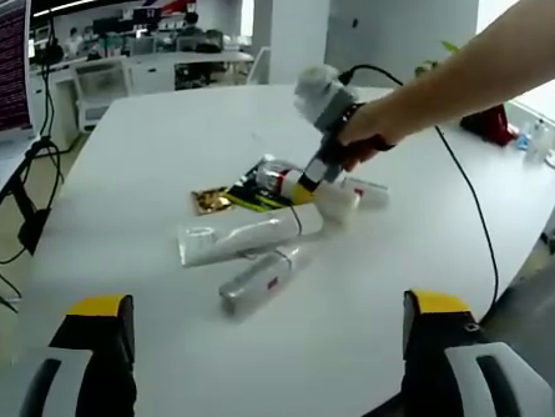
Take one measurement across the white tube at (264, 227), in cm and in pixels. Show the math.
Actual size ≈ 19.4 cm
Edge pixels: (179, 245), (319, 216)
Size in pixels = √((319 − 179)² + (245 − 216)²) = 143 px
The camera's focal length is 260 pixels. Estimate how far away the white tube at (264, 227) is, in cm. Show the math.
Distance = focal length × actual size / size in pixels = 260 × 19.4 / 143 = 35.3 cm
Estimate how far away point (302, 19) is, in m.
2.637
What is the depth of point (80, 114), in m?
1.607
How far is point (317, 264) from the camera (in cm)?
31.3
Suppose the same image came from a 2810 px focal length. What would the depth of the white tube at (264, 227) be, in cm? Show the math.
Distance = focal length × actual size / size in pixels = 2810 × 19.4 / 143 = 381.2 cm
